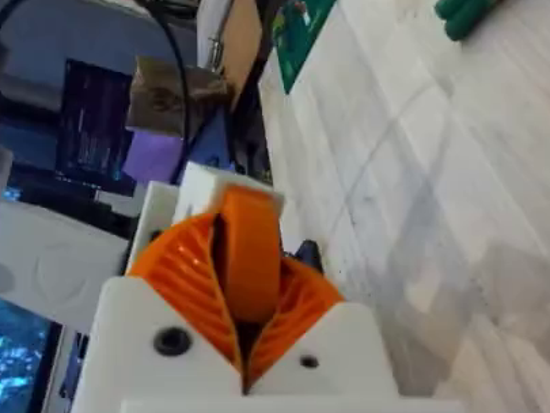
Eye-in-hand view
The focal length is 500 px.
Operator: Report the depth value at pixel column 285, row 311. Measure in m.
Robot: 0.167 metres
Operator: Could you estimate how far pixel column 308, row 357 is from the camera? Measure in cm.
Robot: 14.6 centimetres
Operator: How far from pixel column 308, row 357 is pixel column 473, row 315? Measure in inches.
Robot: 7.0 inches
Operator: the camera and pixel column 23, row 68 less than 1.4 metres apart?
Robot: no
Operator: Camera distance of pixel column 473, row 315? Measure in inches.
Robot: 11.5 inches
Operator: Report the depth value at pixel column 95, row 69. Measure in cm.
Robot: 179.9 centimetres
